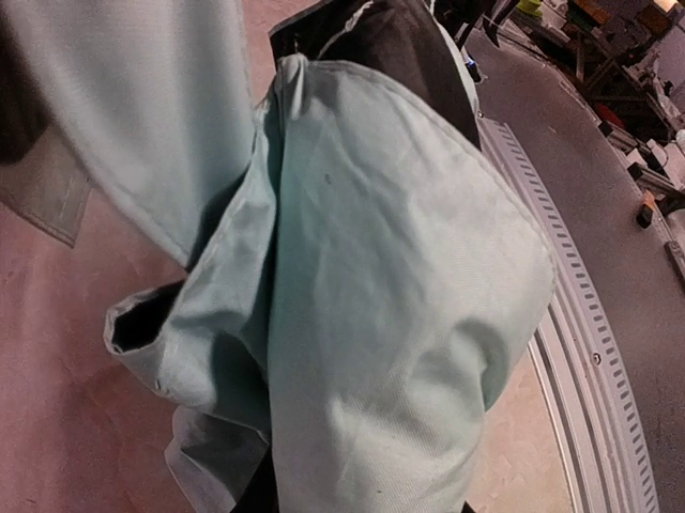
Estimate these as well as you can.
> Estimate depth: the surface at (x=309, y=187).
Approximately 6.1 centimeters.
> Check if the surface at (x=510, y=44) is closer to camera than the surface at (x=625, y=48). True or false?
True.
> In this picture, how far from the camera is the surface at (x=620, y=363)?
Approximately 27.2 centimeters.
> how far the surface at (x=309, y=187) from the surface at (x=620, y=363)
Approximately 35.1 centimeters.
